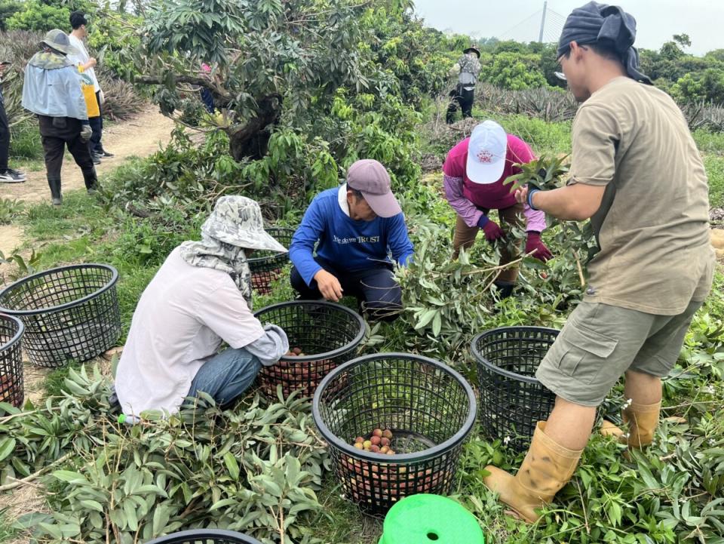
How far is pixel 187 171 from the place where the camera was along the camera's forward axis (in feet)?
15.2

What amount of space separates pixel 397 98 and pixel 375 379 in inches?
152

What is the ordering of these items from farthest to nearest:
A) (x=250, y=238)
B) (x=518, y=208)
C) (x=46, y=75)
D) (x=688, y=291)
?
(x=46, y=75), (x=518, y=208), (x=250, y=238), (x=688, y=291)

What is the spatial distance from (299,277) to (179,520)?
1473 millimetres

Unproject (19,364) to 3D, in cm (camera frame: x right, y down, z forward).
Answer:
(-161, 43, 232)

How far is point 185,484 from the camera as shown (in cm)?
180

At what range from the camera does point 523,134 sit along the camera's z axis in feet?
27.5

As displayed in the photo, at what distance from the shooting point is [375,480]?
1.72 m

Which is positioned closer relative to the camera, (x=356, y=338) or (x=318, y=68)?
(x=356, y=338)

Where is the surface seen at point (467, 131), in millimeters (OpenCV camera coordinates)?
(1674, -2216, 7828)

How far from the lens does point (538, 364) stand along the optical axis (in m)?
2.39

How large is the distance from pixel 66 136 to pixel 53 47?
2.63ft

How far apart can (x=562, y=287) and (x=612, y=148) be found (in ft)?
3.33

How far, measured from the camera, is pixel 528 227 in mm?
2830

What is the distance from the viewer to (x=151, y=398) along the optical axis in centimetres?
200

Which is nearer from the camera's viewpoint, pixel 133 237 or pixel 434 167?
pixel 133 237

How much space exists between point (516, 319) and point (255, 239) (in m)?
1.49

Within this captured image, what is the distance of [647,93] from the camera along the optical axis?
1.56 metres

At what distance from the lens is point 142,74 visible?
4082 millimetres

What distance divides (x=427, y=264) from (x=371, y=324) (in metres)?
0.54

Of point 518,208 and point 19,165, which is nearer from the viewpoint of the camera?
point 518,208

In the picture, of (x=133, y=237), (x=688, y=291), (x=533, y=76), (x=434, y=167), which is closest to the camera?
(x=688, y=291)

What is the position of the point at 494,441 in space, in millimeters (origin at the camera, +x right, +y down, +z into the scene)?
(571, 733, 2139)
